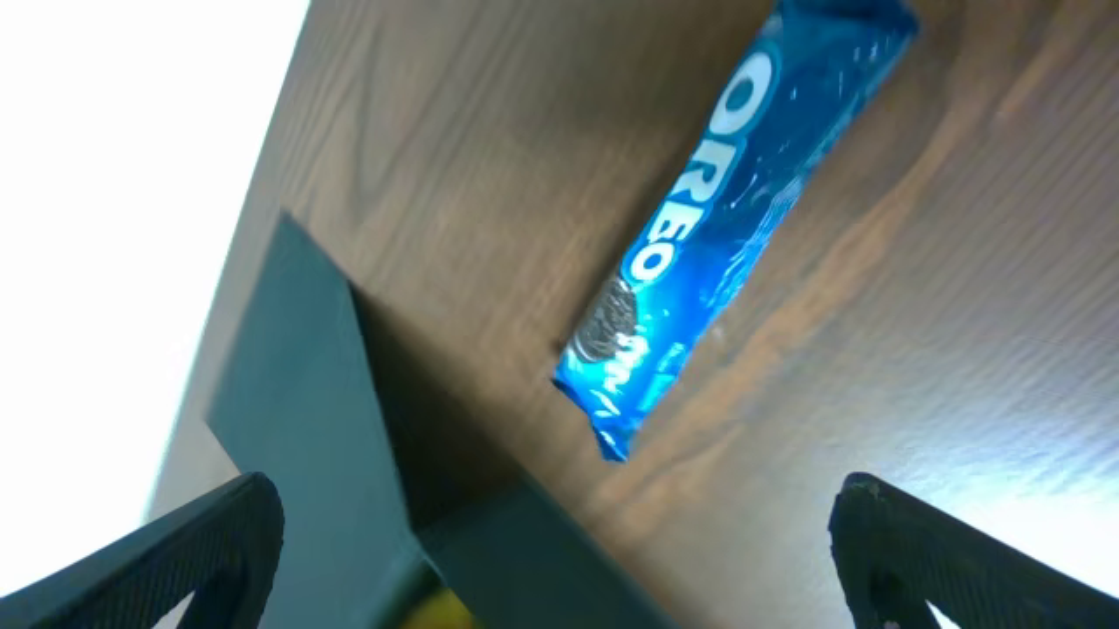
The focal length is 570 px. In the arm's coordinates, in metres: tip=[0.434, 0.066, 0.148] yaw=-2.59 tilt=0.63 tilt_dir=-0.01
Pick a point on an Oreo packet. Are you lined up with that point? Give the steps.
Oreo packet: pixel (817, 62)
Going straight down, the gripper lands at: (763, 364)
Offset right in the image ≈ 0.020 m
Offset up in the image ≈ 0.104 m
Image right, in the arm's axes = (cos(yaw), sin(yaw)) = (cos(-2.59), sin(-2.59)) = (-0.852, -0.524)
Image up, in the arm's axes = (-sin(yaw), cos(yaw)) = (0.524, -0.852)
Move = offset right × image right + offset up × image up = 0.020 × (-0.852, -0.524) + 0.104 × (0.524, -0.852) = (0.037, -0.099) m
New position = tip + move = (0.434, 0.066) + (0.037, -0.099) = (0.471, -0.033) m
Length of the move = √(0.037² + (-0.099)²) = 0.106 m
Lined up (within 0.02 m)? 0.106 ≥ 0.02, so no
